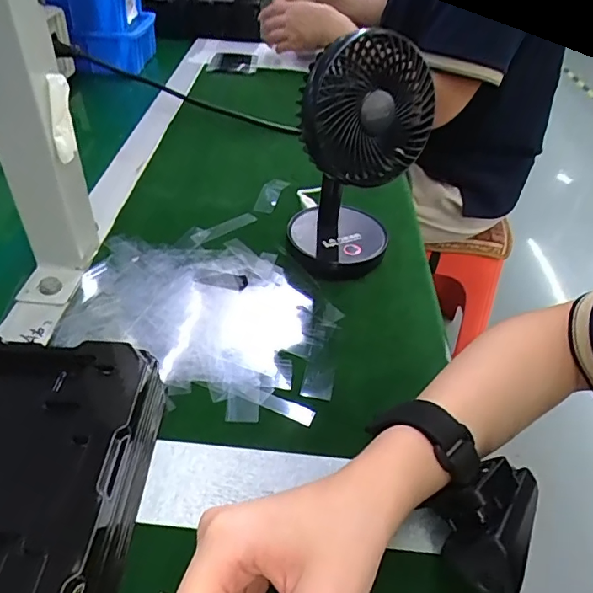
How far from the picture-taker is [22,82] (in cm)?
31.7

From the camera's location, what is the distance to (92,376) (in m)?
0.28

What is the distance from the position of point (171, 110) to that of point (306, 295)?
15.62 inches

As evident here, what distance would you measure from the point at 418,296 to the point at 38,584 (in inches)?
13.60

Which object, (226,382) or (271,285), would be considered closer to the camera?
(226,382)

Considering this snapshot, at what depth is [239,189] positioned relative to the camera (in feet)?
1.76

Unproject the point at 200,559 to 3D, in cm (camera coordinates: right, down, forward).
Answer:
(-3.6, 9.9, 18.7)

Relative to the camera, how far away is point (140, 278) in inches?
16.58

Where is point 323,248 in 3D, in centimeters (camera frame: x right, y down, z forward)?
(2.4, -4.2, 43.9)

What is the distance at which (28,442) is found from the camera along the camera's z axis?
259 millimetres

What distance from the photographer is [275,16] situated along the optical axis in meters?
1.09

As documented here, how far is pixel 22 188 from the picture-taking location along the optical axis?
371mm

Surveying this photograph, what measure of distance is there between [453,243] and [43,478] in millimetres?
1051

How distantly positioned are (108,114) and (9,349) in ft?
1.91

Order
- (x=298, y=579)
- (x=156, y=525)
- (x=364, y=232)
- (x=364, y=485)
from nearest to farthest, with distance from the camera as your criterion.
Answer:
(x=298, y=579)
(x=364, y=485)
(x=156, y=525)
(x=364, y=232)

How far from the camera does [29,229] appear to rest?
0.40 metres

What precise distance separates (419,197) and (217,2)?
22.15 inches

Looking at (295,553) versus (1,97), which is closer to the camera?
(295,553)

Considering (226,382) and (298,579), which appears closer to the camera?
(298,579)

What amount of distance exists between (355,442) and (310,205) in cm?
25.3

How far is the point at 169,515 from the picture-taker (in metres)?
0.28

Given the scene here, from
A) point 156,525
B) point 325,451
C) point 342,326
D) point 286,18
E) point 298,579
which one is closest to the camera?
point 298,579

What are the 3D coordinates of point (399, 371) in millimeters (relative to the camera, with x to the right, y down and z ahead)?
(77, 56, 372)
